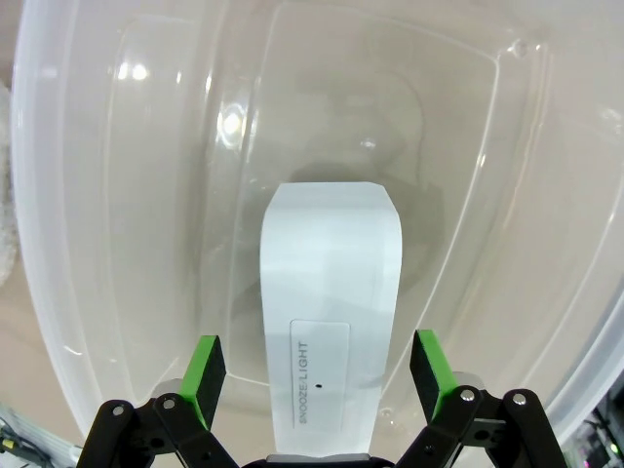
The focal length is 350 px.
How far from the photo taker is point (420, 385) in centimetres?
13.2

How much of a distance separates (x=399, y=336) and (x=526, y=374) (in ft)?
0.377

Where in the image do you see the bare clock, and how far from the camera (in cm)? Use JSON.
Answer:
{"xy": [331, 312], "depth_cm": 12.1}

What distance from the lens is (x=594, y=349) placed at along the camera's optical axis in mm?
108

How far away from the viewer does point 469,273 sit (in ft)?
0.622

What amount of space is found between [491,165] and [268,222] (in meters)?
0.121

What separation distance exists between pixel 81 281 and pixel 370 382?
0.207 metres

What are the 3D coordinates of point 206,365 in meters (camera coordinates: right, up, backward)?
(-0.041, -0.048, -0.129)

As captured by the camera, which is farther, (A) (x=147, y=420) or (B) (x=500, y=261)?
(B) (x=500, y=261)

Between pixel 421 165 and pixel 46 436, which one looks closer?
pixel 421 165

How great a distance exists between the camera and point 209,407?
4.78 inches

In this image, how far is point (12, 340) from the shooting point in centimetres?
25.7

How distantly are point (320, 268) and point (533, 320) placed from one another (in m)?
0.172

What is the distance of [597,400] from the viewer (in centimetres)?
9.9

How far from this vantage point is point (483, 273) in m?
0.189

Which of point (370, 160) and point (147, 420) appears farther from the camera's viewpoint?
point (370, 160)

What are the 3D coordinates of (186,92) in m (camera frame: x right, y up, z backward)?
(-0.063, 0.075, -0.160)

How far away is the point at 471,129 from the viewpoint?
0.517ft
